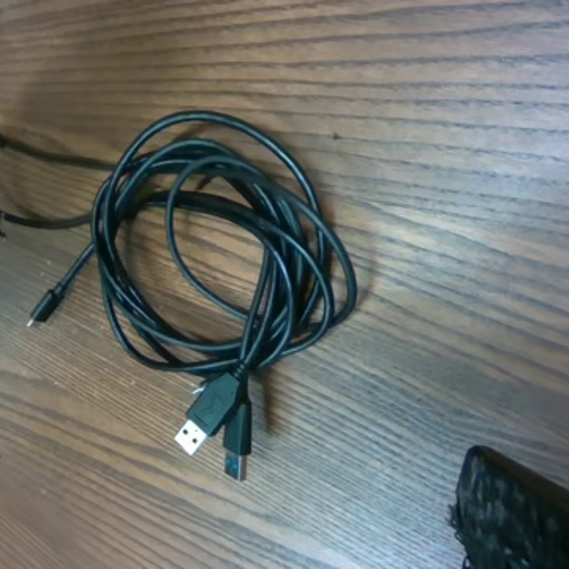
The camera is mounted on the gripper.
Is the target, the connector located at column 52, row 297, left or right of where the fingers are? left
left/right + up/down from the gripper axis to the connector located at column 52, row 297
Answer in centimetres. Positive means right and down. (-10.1, 7.2)
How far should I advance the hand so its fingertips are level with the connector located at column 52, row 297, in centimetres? 21.7
